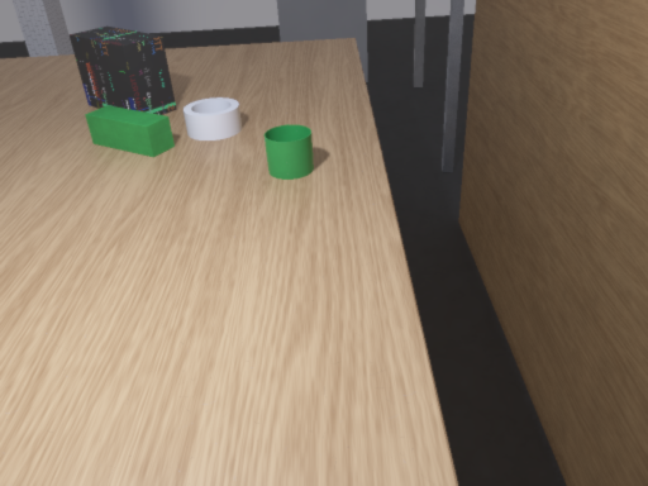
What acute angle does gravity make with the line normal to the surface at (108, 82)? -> 90°
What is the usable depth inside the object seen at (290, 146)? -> 6.2 cm
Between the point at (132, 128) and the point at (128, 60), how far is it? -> 19.3 cm
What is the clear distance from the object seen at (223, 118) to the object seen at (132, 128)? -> 4.5 cm
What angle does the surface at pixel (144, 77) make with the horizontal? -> 90°
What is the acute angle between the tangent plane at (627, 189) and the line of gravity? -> 0°
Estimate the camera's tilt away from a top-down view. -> 58°
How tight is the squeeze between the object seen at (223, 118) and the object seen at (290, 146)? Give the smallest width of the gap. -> 14.6 cm
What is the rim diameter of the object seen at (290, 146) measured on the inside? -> 7.4 cm
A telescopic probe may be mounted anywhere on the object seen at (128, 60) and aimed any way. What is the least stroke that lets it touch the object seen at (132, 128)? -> 6.9 cm
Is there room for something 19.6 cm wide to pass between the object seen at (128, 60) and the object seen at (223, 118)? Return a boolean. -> false
